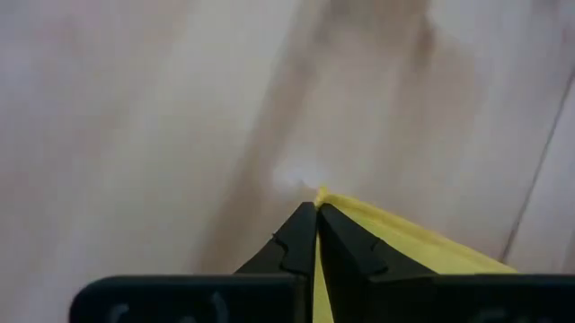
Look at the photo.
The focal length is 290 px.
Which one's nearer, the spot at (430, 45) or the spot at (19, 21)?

The spot at (19, 21), by the look of it.

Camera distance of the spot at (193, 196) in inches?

I'd estimate 4.2 in.

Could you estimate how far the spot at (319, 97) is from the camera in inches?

About 4.7 in from the camera.

